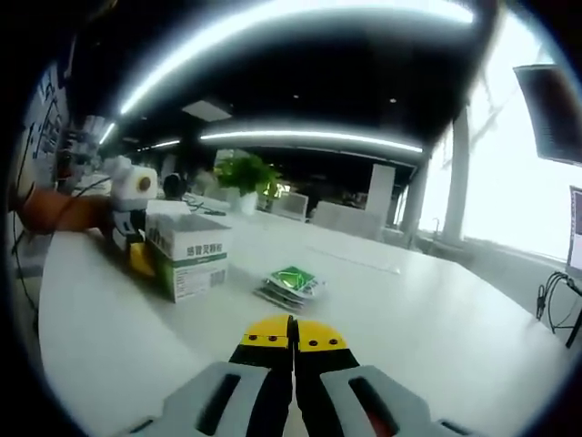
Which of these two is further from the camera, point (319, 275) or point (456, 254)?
point (456, 254)

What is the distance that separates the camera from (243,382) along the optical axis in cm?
4.7

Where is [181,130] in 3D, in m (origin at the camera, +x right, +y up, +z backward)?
(-3.143, 2.459, -3.918)

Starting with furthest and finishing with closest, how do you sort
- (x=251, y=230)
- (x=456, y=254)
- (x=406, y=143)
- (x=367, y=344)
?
(x=406, y=143), (x=456, y=254), (x=251, y=230), (x=367, y=344)

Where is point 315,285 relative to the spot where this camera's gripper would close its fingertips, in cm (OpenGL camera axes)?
(0.6, -2.0, -10.1)

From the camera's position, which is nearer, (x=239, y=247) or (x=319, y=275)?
(x=319, y=275)

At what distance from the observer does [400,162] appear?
392.0 centimetres

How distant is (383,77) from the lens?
1.817m

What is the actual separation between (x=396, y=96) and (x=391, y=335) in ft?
9.987

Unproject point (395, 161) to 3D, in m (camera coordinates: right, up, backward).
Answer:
(2.196, 1.456, -3.945)

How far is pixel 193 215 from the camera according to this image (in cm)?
23.7

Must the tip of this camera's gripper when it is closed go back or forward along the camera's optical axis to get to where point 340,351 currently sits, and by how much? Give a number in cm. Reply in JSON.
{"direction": "back", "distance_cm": 5.9}

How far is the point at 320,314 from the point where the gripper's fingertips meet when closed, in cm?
9.3

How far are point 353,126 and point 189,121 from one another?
366.9cm

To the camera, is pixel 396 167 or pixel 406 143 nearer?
pixel 406 143

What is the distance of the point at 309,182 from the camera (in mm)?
4423

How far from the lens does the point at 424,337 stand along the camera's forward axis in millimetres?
166

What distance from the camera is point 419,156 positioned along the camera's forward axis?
137.69 inches

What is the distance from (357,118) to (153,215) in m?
3.560

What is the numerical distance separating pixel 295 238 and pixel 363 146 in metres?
3.934

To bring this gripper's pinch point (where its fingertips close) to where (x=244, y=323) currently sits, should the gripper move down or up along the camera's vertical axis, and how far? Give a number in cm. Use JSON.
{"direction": "down", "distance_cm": 3.8}

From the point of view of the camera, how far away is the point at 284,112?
320.8cm

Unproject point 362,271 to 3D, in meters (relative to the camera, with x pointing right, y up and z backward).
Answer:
(0.138, -0.107, -0.407)

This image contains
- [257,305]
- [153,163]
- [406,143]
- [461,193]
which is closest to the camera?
[257,305]

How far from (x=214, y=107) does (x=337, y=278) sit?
3968 millimetres

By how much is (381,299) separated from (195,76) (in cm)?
362.7

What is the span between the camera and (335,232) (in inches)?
40.09
